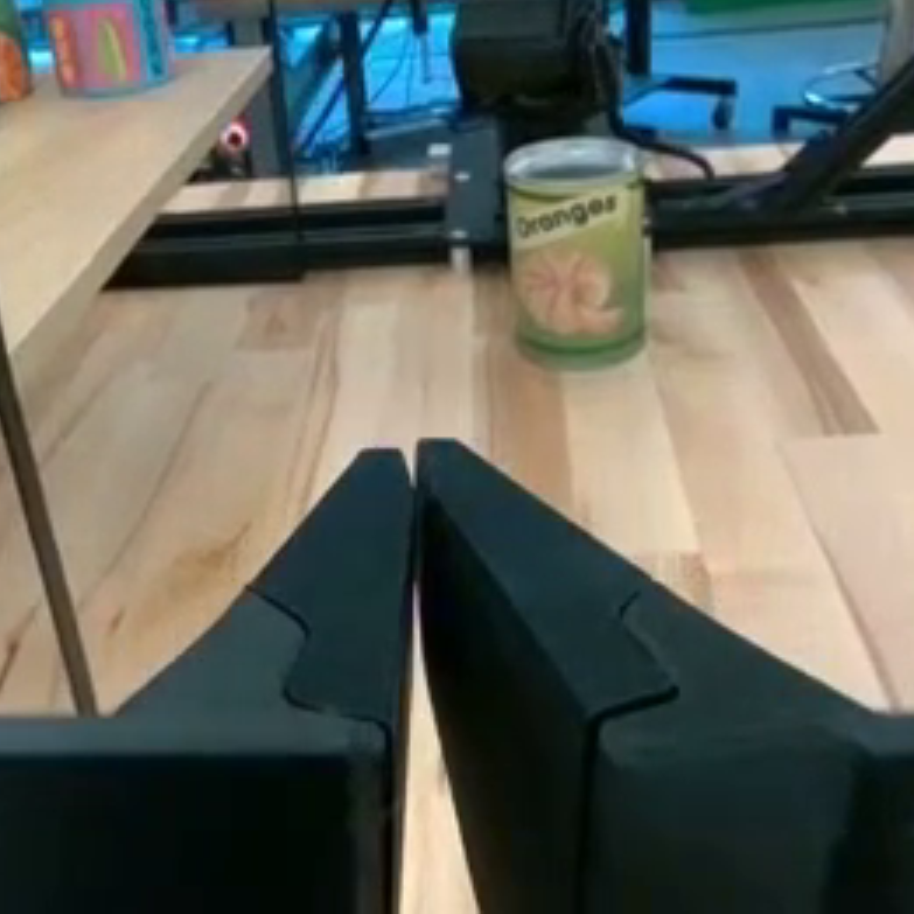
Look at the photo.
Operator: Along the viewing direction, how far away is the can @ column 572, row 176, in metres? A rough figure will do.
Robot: around 0.54 m
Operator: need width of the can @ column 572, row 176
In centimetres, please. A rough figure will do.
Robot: around 6 cm
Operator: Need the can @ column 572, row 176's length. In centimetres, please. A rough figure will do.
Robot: around 11 cm
